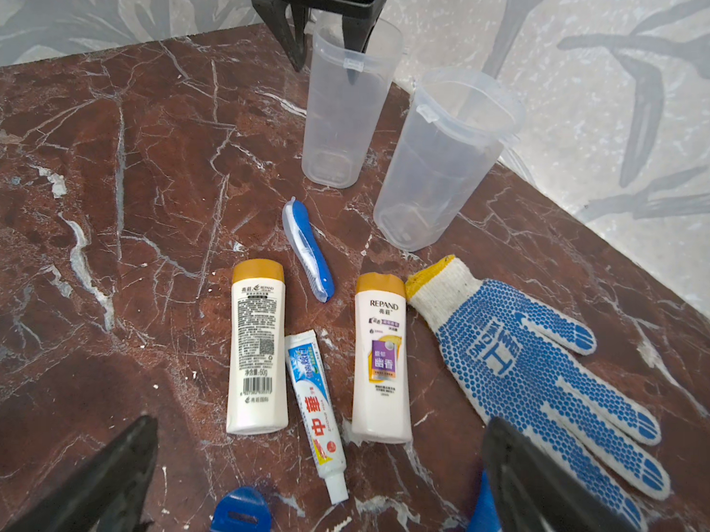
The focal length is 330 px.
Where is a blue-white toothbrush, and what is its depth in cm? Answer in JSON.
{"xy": [309, 248], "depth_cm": 29.6}
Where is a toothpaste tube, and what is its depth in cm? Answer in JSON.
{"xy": [314, 393], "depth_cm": 22.8}
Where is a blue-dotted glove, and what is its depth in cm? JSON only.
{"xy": [526, 364], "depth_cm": 27.4}
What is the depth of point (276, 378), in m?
0.22
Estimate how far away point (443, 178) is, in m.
0.25
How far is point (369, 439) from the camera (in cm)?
21.8
